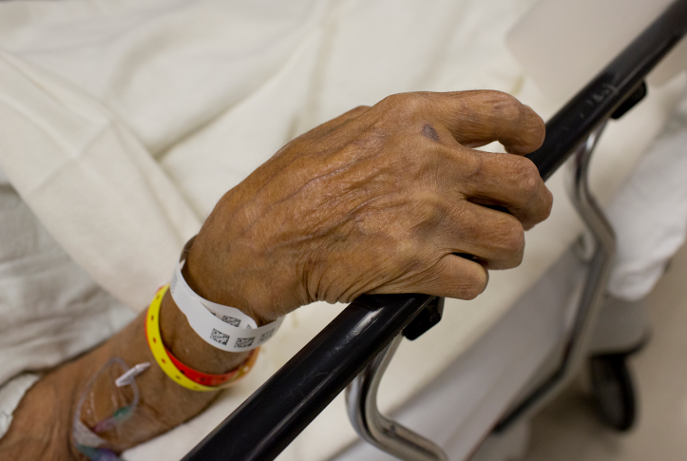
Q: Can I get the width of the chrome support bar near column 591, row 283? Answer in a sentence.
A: Edge to edge, the chrome support bar near column 591, row 283 spans 1.3 centimeters.
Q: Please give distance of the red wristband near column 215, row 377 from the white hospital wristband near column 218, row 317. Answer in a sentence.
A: Going straight from the red wristband near column 215, row 377 to the white hospital wristband near column 218, row 317 covers 5.0 centimeters.
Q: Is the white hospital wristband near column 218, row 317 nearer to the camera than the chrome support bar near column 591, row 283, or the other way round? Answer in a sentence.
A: Of the chrome support bar near column 591, row 283 and the white hospital wristband near column 218, row 317, the one in front from the camera's view is the white hospital wristband.
